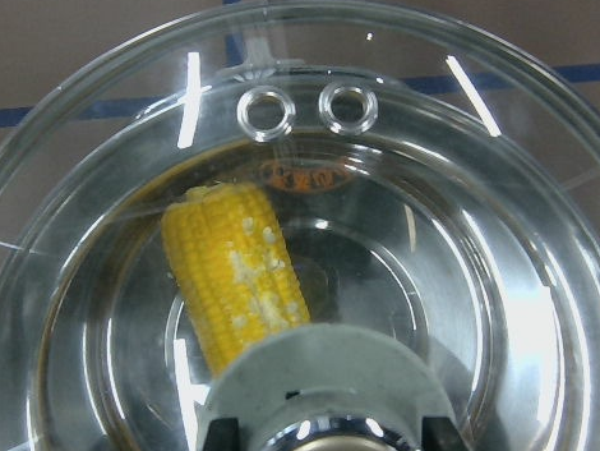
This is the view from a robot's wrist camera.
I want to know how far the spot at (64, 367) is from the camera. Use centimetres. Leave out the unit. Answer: 22.4
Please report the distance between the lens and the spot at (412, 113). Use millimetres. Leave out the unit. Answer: 207
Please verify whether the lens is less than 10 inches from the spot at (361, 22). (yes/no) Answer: Yes.
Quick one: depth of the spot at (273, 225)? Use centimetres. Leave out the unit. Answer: 25.0
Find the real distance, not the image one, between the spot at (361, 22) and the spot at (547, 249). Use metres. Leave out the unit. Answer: 0.104
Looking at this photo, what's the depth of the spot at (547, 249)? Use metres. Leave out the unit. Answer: 0.214
